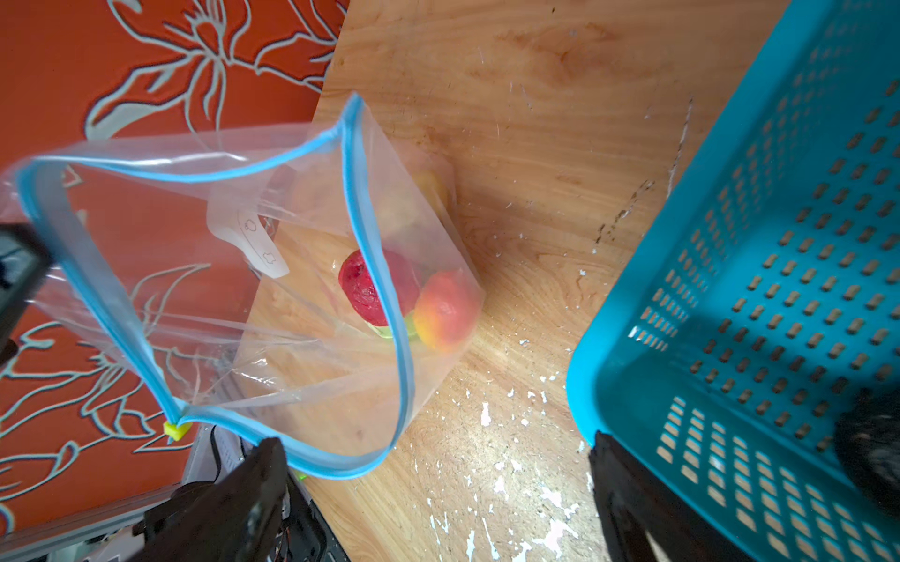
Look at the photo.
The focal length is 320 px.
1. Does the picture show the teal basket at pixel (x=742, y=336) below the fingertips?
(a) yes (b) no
b
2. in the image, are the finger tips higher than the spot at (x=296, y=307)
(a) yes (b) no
b
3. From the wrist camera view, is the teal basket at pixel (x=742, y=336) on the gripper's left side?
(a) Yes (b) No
b
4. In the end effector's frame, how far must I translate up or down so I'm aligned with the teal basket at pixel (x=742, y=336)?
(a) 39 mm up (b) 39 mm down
b
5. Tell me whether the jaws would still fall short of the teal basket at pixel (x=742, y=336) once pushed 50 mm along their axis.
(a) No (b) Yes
b
